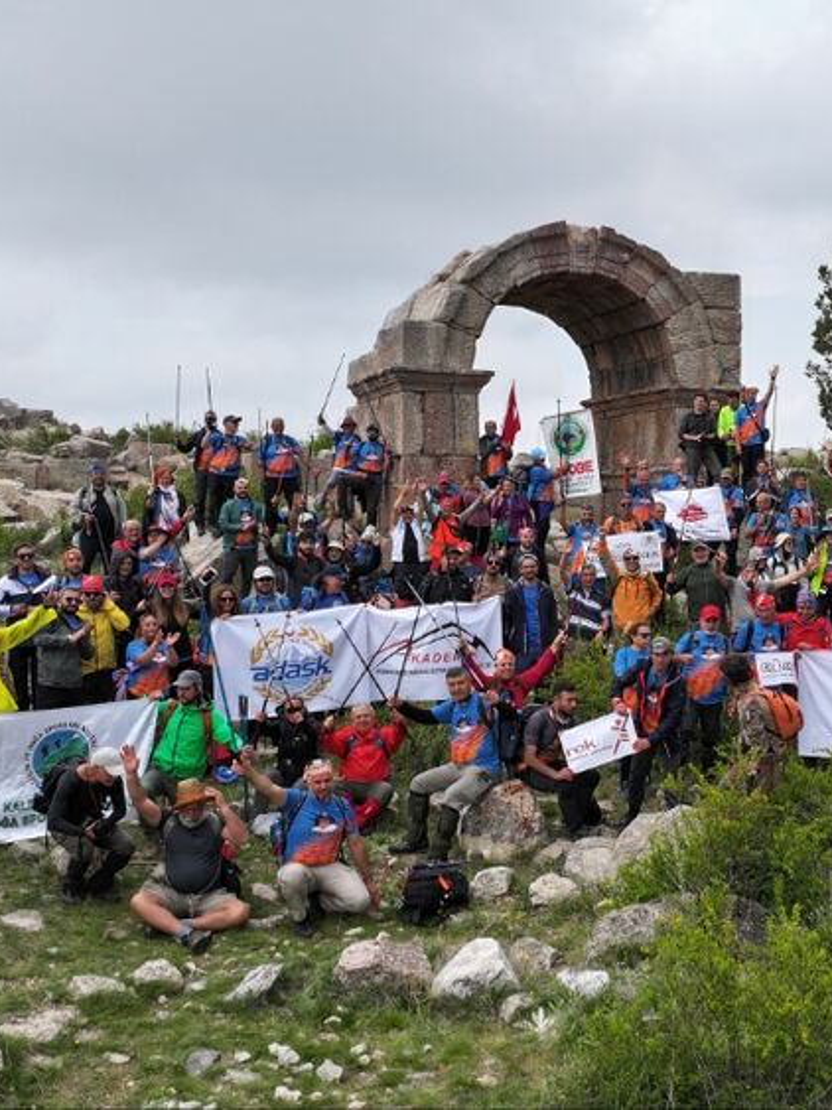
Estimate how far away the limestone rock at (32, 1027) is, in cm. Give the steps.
Endpoints: (0, 1036), (76, 1009)
Actual span ≈ 40.3 cm
Apparent span = √((76 − 0)² + (1036 − 1009)²) = 81 px
Focal length ≈ 1350 px
Distance from the camera = focal length × actual span ÷ apparent span = 1350 × 40.3 ÷ 81 = 671.7 cm
